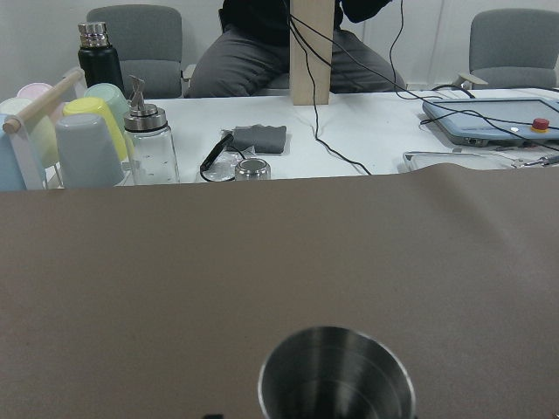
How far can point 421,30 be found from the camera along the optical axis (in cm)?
224.7

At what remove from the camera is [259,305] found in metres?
0.310

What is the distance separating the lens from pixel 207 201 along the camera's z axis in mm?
439

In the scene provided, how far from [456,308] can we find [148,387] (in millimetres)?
225

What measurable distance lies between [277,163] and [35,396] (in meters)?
0.571

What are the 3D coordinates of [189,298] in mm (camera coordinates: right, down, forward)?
(-70, 67, 316)

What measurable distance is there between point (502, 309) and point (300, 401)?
181mm

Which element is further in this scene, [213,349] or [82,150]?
[82,150]

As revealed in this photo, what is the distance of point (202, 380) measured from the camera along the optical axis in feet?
0.838

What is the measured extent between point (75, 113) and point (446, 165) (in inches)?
18.56

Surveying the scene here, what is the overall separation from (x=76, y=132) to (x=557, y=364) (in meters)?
0.510

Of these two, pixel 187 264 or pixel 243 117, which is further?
pixel 243 117

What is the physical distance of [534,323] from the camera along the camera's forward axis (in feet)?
0.966

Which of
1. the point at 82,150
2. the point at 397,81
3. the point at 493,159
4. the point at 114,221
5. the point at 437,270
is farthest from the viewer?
the point at 397,81

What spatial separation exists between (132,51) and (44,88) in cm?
154.2

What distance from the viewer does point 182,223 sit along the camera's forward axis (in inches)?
15.90

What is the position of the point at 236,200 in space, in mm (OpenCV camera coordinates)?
(-47, -13, 441)

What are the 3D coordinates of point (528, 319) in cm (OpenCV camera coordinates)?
(18.2, 7.9, 29.7)

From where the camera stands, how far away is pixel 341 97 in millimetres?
1105

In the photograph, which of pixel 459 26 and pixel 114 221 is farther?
pixel 459 26

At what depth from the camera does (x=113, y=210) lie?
0.424 m

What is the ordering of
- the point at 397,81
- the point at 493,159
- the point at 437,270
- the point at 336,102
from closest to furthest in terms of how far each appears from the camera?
1. the point at 437,270
2. the point at 493,159
3. the point at 336,102
4. the point at 397,81

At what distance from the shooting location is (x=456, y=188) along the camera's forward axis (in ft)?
1.487
